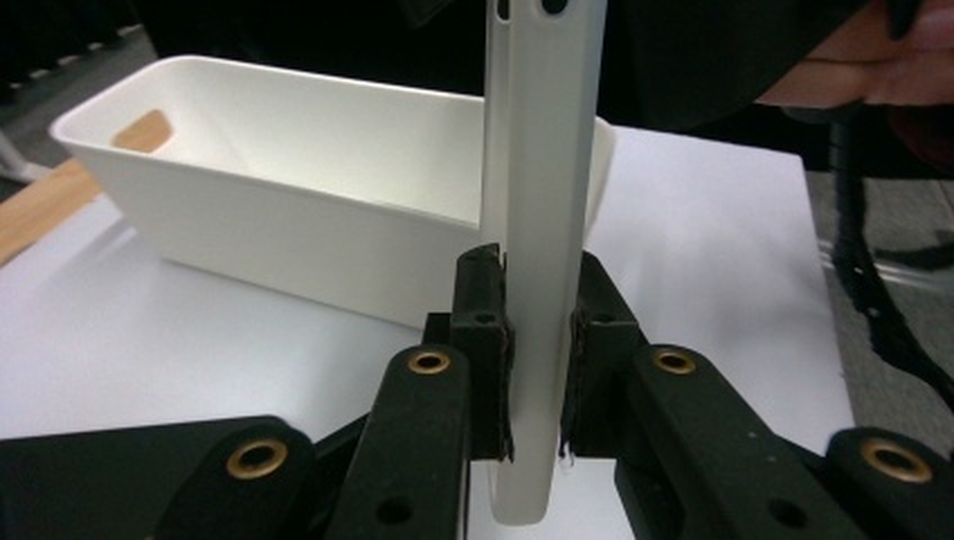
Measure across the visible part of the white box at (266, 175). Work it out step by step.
Actual size ~ 12.5 cm
Endpoints: (251, 281), (282, 70)
Apparent size = sqrt((282 - 251)**2 + (281 - 70)**2) = 213 px
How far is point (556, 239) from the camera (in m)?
0.073
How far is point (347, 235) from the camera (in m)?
0.225
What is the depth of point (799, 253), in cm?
31.2
